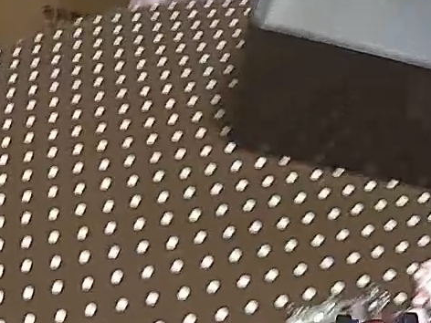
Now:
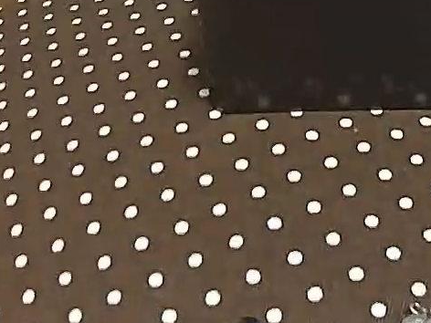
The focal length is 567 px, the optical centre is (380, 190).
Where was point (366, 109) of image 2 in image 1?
[334, 167]
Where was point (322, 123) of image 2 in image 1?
[301, 171]
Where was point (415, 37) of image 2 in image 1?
[374, 128]
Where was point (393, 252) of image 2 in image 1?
[326, 262]
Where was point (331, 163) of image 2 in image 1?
[299, 199]
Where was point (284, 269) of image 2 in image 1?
[256, 256]
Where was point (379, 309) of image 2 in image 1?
[308, 294]
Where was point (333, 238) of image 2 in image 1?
[289, 246]
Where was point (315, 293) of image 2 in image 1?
[272, 274]
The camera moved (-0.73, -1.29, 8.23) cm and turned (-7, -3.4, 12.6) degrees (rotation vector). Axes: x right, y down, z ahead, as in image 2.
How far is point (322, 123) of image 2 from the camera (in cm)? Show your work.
Same point in image 1: (301, 171)
Lens distortion: small
With the camera's turn undone = (301, 171) rotated by (7, 3.4, -12.6) degrees = (324, 116)
Parallax in y = 116 - 123 = -7 px, too small to triangulate
Depth: about 17.9 cm
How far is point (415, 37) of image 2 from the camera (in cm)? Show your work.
Same point in image 1: (374, 128)
Lens distortion: small
With the camera's turn undone = (374, 128) rotated by (7, 3.4, -12.6) degrees = (386, 56)
Parallax in x = 386 - 415 = -29 px
Pixels from centre = 386 - 380 = 6 px
Depth = (focal length * move right - pixels from centre * move ahead) / parallax = (567 * (-0.73) - 6 * 8.23) / (-29) = (-413.91 - 49.38) / (-29) = -463.29 / (-29) = 16.0 cm
